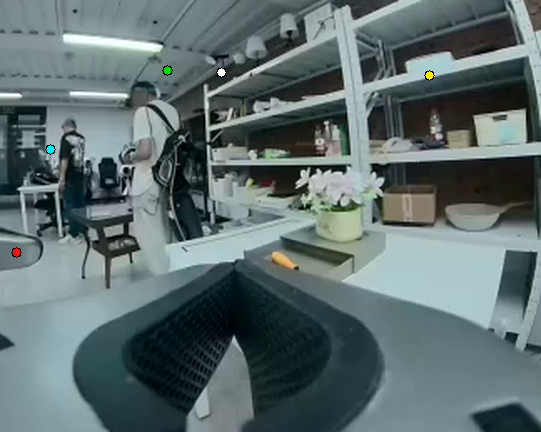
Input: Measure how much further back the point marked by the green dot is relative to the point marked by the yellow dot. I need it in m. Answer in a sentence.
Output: The additional distance from the camera to the point marked by the green dot, beyond the point marked by the yellow dot, is 2.95 metres.
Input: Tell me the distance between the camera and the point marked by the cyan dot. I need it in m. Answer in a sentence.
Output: The point marked by the cyan dot has a depth from the camera of 4.48 metres.
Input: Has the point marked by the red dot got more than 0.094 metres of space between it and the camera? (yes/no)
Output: yes
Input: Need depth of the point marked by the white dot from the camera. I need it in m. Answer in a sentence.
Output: The z-distance from the camera to the point marked by the white dot is 3.53 metres.
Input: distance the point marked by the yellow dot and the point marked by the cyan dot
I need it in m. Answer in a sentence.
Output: Between the point marked by the yellow dot and the point marked by the cyan dot, the distance is 6.87 metres.
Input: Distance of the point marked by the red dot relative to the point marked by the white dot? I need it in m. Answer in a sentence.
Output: Going straight from the point marked by the white dot to the point marked by the red dot covers 4.13 metres.
